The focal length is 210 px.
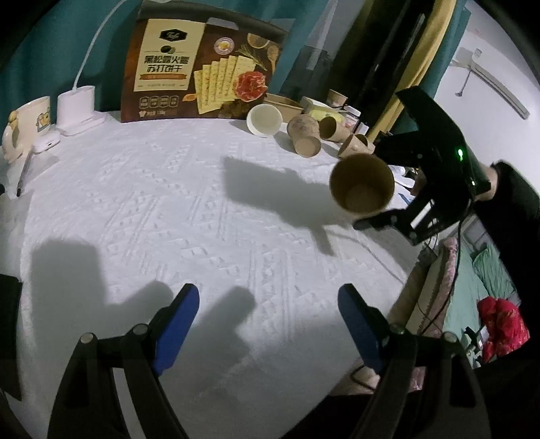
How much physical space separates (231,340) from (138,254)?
0.347 feet

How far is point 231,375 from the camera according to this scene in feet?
0.389

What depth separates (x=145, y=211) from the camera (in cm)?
18.6

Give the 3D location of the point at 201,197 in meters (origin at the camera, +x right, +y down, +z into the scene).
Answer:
(-0.076, -0.037, 0.228)

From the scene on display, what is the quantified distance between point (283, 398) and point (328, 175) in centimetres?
37.5

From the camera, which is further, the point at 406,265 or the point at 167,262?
the point at 406,265

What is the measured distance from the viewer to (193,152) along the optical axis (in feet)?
0.953

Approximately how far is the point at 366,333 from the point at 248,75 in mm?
499

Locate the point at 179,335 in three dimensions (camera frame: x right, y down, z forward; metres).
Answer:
(-0.041, 0.049, 0.082)

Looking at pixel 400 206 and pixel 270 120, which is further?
pixel 400 206

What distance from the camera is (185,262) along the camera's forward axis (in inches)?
6.58

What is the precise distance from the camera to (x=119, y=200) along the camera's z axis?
18.1 cm

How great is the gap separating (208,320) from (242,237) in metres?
0.093

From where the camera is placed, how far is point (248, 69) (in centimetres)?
35.8

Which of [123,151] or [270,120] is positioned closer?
[123,151]

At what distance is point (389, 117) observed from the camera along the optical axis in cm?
89.0

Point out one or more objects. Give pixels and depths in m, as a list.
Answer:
- white tablecloth (203, 220): 0.207 m
- cracker box (206, 71): 0.315 m

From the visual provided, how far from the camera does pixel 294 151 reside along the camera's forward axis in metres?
0.414
